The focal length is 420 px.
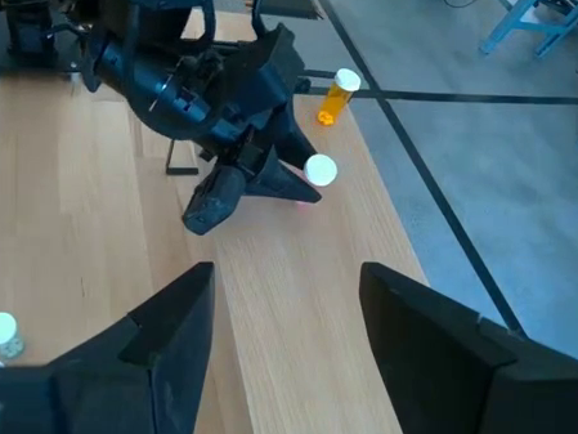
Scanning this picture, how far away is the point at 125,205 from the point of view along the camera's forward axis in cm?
49.7

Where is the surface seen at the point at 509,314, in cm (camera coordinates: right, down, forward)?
(90.0, 40.3, 179.3)

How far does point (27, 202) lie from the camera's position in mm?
452

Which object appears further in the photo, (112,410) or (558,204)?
(558,204)

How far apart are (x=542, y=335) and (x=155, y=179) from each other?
182.6 cm

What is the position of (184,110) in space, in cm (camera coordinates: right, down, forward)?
(-7.8, -7.9, 30.0)

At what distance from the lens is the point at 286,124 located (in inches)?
13.81

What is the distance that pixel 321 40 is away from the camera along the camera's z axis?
2.510m

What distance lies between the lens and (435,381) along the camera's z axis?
0.073 meters

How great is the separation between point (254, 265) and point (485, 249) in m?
1.878

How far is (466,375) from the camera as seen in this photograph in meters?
0.065

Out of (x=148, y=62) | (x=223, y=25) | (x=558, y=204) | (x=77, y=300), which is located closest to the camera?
(x=148, y=62)

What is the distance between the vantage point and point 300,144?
0.370m

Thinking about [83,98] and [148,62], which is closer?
[148,62]

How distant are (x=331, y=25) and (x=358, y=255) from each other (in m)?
2.604

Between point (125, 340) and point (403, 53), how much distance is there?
3005 mm

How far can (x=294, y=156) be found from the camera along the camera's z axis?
0.379 metres

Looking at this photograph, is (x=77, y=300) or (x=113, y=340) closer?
(x=113, y=340)

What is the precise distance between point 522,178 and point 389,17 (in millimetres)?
1451

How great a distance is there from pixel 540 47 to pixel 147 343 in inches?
163.13

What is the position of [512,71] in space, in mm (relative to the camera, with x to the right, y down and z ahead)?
(1602, -1050, 3137)

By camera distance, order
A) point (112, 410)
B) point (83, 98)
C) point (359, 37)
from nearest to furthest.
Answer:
point (112, 410) → point (83, 98) → point (359, 37)

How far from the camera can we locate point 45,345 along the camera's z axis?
1.250 feet
